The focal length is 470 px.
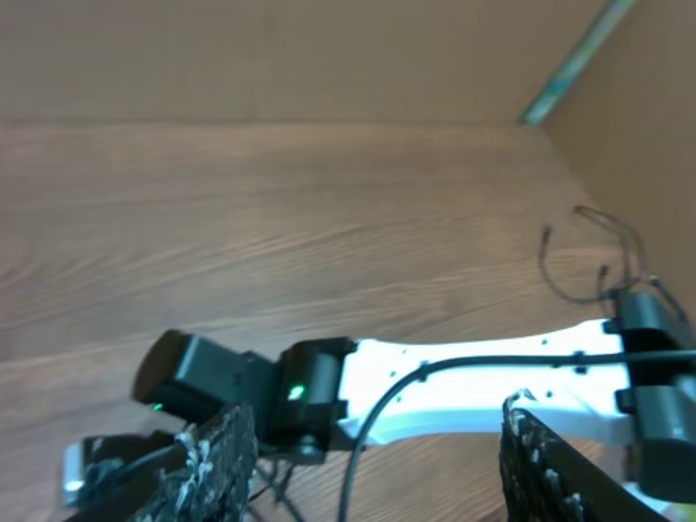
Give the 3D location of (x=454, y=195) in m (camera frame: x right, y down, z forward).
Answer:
(0.211, -0.131, 0.920)

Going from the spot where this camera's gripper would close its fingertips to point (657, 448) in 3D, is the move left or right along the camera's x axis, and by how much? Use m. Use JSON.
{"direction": "right", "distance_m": 0.155}

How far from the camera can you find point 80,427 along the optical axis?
0.520 metres

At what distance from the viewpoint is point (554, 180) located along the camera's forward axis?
1060 mm

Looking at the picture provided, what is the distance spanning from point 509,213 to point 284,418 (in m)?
0.745

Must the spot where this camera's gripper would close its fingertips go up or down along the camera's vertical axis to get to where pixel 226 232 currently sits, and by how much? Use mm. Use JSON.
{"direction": "up", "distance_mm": 76}

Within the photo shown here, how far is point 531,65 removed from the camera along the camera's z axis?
1.006 metres

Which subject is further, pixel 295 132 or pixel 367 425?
pixel 295 132

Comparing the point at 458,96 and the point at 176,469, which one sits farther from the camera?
the point at 458,96

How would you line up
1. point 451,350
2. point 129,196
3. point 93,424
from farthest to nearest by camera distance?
point 129,196 > point 93,424 > point 451,350

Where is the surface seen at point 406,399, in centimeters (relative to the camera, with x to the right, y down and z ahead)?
(3.8, 8.9, 30.1)

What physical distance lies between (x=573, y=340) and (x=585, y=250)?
76.8cm

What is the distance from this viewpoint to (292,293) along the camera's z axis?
2.259ft

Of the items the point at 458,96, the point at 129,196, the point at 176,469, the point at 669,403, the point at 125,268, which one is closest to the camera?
the point at 176,469

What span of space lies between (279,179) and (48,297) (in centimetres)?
37.3

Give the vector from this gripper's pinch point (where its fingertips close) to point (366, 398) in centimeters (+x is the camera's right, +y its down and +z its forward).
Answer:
(0.6, 5.7, 21.8)

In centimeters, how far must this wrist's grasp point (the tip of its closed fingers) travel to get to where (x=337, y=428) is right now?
23.9

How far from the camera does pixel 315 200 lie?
2.635 feet

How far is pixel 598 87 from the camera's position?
102.1 centimetres

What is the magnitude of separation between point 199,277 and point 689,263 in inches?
36.37

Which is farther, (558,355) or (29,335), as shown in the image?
(29,335)

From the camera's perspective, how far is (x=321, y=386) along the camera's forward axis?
0.332 metres

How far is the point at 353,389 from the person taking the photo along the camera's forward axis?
32.2 centimetres

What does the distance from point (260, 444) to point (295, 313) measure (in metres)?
0.334

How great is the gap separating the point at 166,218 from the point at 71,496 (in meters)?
0.419

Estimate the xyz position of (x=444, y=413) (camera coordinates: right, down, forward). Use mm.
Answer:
(61, 97, 293)

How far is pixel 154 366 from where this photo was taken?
14.29 inches
